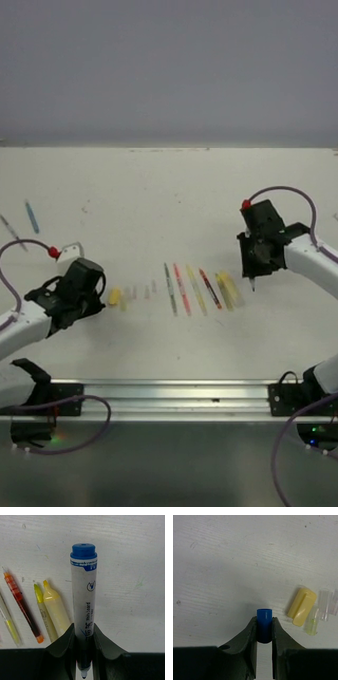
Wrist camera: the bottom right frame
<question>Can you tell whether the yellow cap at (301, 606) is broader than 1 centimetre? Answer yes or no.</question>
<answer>yes</answer>
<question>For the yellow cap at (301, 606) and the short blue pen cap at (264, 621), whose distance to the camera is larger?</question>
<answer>the yellow cap</answer>
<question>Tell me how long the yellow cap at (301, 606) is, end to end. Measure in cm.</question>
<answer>4.5 centimetres</answer>
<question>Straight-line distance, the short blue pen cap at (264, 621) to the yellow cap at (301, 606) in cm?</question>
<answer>5.0 centimetres</answer>
